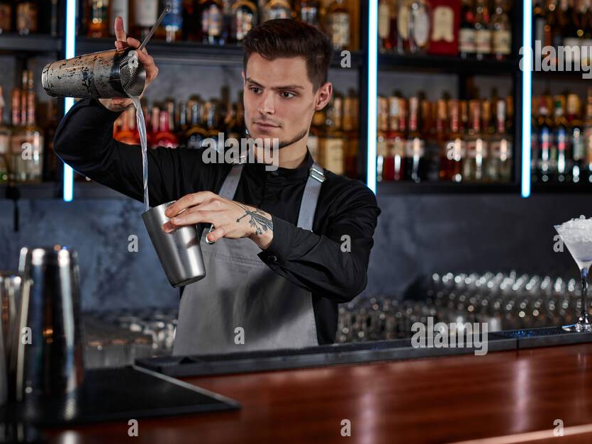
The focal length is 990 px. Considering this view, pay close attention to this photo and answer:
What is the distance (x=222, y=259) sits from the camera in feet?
7.67

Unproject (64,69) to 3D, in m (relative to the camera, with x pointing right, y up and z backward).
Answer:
(-0.45, 0.30, -1.92)

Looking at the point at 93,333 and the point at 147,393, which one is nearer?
the point at 147,393

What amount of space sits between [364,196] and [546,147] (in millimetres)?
1856

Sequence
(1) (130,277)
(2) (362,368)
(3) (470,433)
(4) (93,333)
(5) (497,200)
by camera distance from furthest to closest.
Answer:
1. (5) (497,200)
2. (1) (130,277)
3. (4) (93,333)
4. (2) (362,368)
5. (3) (470,433)

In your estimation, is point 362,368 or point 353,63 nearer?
point 362,368

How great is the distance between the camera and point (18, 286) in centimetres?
132

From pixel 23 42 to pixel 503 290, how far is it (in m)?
1.95

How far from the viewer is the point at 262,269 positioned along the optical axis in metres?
2.32

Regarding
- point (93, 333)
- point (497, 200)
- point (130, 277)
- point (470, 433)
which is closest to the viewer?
point (470, 433)

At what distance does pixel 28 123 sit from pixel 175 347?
115 centimetres

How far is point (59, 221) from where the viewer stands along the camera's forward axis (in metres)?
3.45

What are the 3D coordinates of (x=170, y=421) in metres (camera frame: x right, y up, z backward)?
(-0.16, -0.26, -1.28)

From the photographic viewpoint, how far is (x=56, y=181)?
309 cm

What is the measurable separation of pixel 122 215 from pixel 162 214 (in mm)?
2023

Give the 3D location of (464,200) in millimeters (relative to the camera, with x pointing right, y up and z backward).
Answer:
(721, 93, -4300)

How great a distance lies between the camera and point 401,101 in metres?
3.73

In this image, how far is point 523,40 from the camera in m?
3.87

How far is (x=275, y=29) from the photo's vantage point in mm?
2372

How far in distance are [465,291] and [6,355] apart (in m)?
2.75

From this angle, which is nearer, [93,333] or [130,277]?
[93,333]

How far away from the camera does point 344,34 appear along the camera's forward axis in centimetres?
354

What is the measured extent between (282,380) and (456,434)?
36cm
